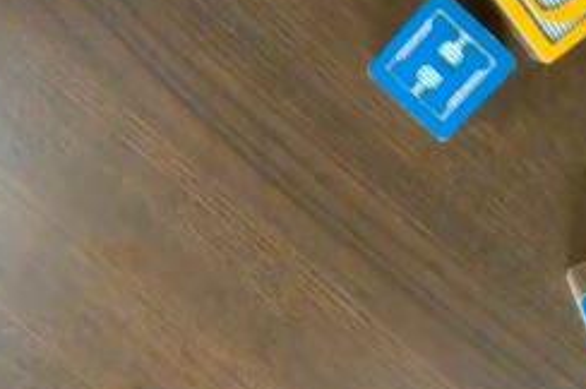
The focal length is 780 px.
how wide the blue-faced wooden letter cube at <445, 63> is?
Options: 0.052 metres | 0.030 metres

0.030 metres

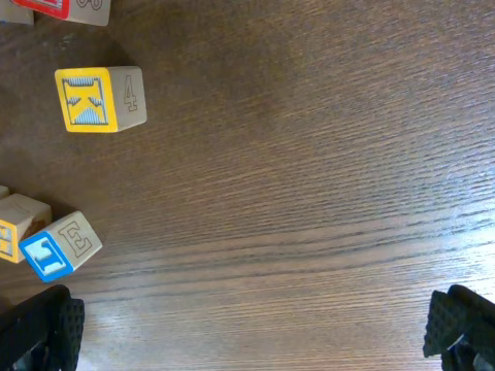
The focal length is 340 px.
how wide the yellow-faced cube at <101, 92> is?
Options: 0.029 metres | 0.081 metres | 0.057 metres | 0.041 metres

0.041 metres

